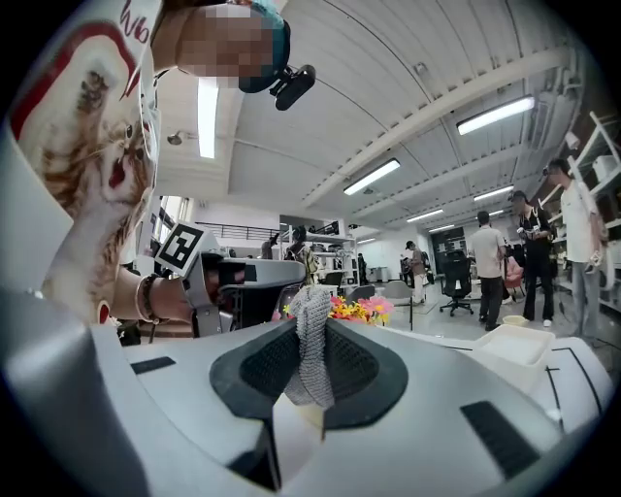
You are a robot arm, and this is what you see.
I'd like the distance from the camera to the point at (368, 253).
5.21 m
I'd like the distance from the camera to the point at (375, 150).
1.95 m
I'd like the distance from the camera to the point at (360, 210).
4.66 m
